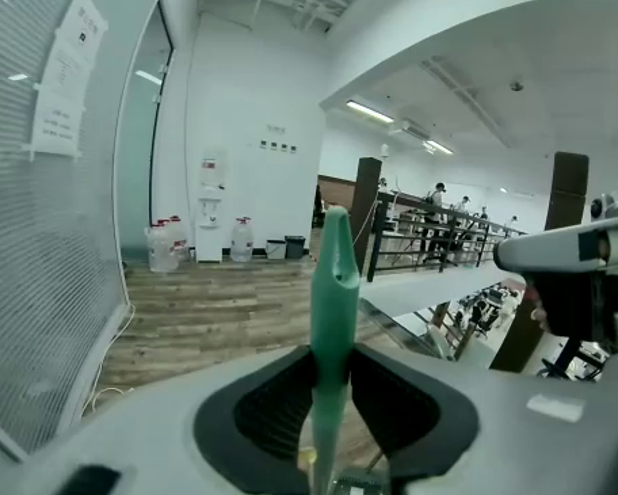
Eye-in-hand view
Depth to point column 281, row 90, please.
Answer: Around 225cm.
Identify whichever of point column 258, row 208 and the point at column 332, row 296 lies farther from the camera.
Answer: Point column 258, row 208.
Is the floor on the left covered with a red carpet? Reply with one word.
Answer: No
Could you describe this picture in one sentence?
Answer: A gripper with black fingers holds a green, tapered object upright in a bright white-walled indoor space with a wood-look floor, while people stand beyond a dark railing in the background.
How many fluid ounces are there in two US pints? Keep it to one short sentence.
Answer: Two US pints equal 32 US fluid ounces.
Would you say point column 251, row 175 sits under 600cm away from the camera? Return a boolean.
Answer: True
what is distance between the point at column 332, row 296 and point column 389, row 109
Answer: Around 549cm.
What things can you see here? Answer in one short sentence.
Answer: I can see a green tapered object, black gripper fingers, large clear jugs, a water dispenser, bins, a railing and people in the background.
